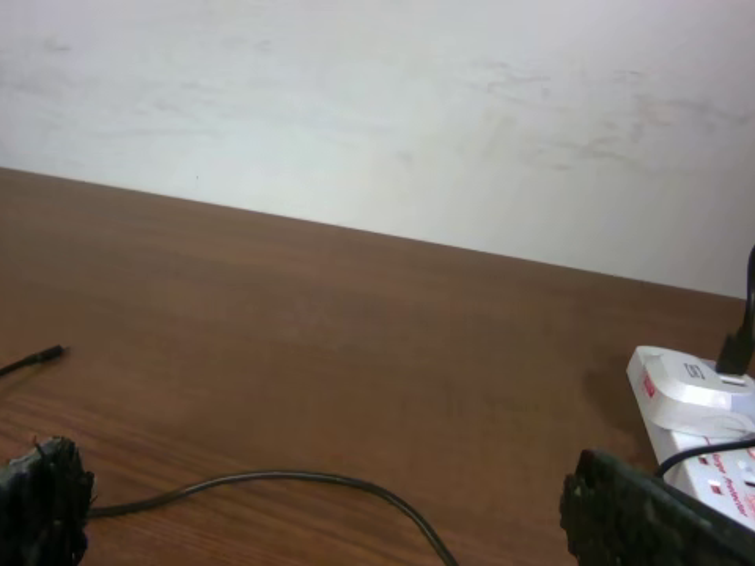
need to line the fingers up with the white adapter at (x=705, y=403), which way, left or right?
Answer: Right
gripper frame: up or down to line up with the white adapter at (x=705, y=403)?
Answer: Down
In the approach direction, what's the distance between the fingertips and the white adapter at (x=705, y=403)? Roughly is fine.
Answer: 7 inches
